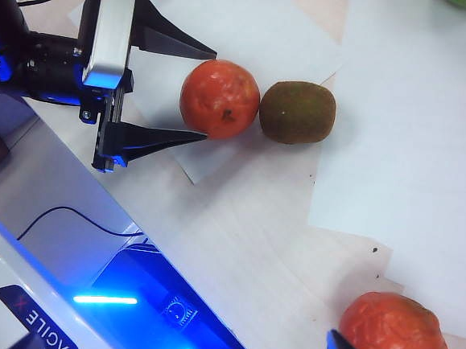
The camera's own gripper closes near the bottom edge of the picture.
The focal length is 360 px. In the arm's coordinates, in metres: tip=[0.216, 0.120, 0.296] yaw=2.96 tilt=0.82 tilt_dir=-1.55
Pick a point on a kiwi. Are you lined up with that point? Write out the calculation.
Kiwi: pixel (298, 111)
Spot straight below the gripper: (271, 299)
Offset right in the picture ≈ 0.031 m
Offset up in the picture ≈ 0.167 m
Picture right, in the arm's axes = (cos(yaw), sin(yaw)) = (cos(2.96), sin(2.96)) = (-0.984, 0.181)
Picture up, in the arm's axes = (-sin(yaw), cos(yaw)) = (-0.181, -0.984)
Move = offset right × picture right + offset up × picture up = 0.031 × (-0.984, 0.181) + 0.167 × (-0.181, -0.984) = (-0.061, -0.159) m
New position = tip + move = (0.216, 0.120) + (-0.061, -0.159) = (0.155, -0.039) m
Distance to move = √((-0.061)² + (-0.159)²) = 0.170 m
Lined up (within 0.02 m)? 0.170 ≥ 0.02, so no
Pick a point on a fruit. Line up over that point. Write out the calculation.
Fruit: pixel (219, 98)
Spot straight below the gripper: (271, 299)
Offset right in the picture ≈ -0.037 m
Offset up in the picture ≈ 0.174 m
Picture right, in the arm's axes = (cos(yaw), sin(yaw)) = (cos(2.96), sin(2.96)) = (-0.984, 0.181)
Picture up, in the arm's axes = (-sin(yaw), cos(yaw)) = (-0.181, -0.984)
Move = offset right × picture right + offset up × picture up = -0.037 × (-0.984, 0.181) + 0.174 × (-0.181, -0.984) = (0.005, -0.178) m
New position = tip + move = (0.216, 0.120) + (0.005, -0.178) = (0.221, -0.058) m
Distance to move = √(0.005² + (-0.178)²) = 0.178 m
Lined up already (within 0.02 m)? 0.178 ≥ 0.02, so no
